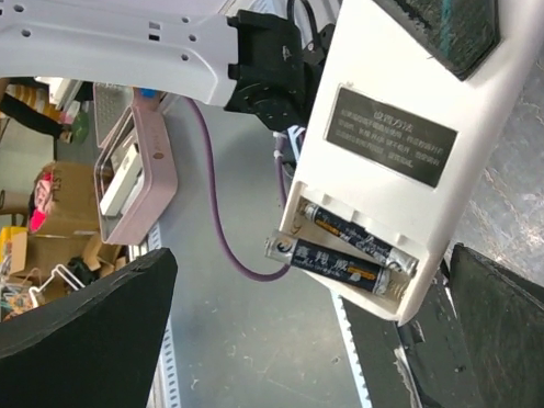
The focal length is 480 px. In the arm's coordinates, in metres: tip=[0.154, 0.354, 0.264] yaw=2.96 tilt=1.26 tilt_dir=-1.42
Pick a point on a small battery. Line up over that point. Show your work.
Small battery: at (292, 250)
Spot straight below the gripper: (331, 258)
Offset right in the image ≈ -0.010 m
Offset up in the image ≈ 0.003 m
Image right, in the arm's axes = (cos(yaw), sin(yaw)) = (cos(2.96), sin(2.96)) = (-0.984, 0.181)
Image up, in the arm's axes = (-sin(yaw), cos(yaw)) = (-0.181, -0.984)
Move = offset right × image right + offset up × image up = -0.010 × (-0.984, 0.181) + 0.003 × (-0.181, -0.984) = (0.009, -0.005) m
Goal = tip + move = (0.154, 0.354) + (0.009, -0.005) = (0.163, 0.349) m
Distance to move = √(0.009² + (-0.005)²) = 0.010 m
Lined up before moving (within 0.02 m)? 0.010 < 0.02, so yes
